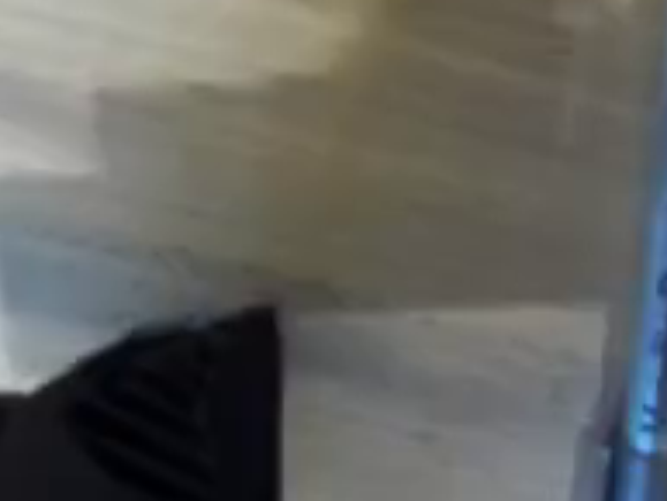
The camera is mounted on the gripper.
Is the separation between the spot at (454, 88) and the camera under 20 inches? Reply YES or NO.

YES

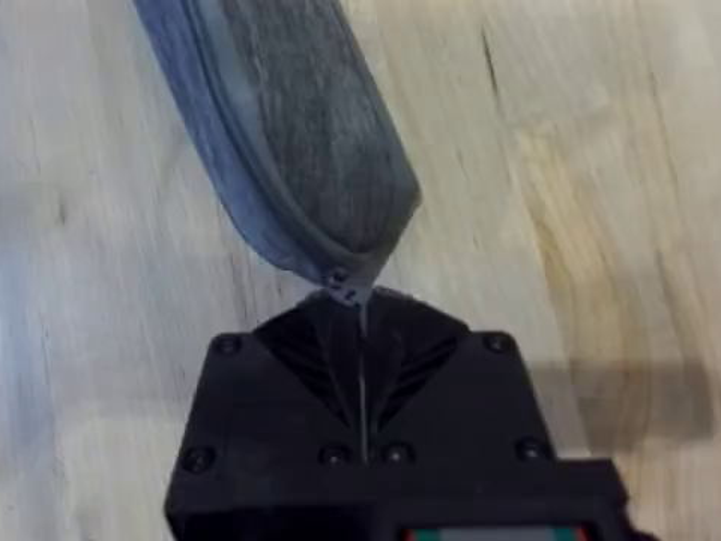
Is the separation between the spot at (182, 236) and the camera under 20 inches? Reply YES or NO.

YES

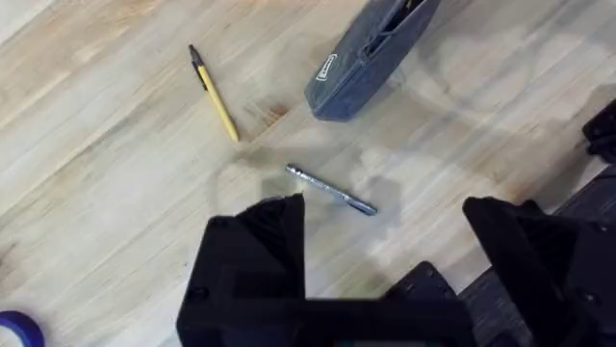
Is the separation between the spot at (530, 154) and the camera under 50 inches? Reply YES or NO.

YES

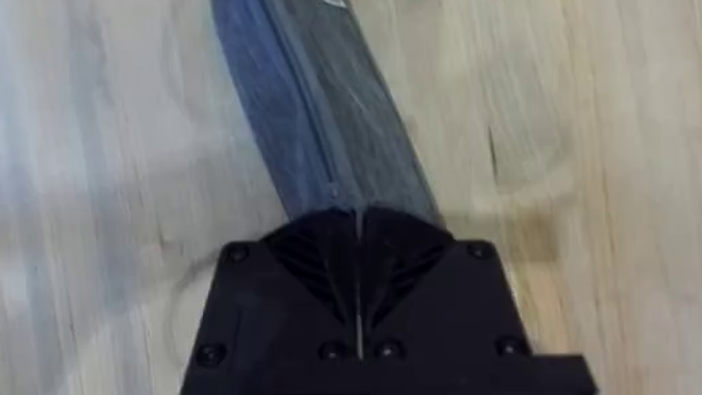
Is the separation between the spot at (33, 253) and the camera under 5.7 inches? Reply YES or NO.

NO

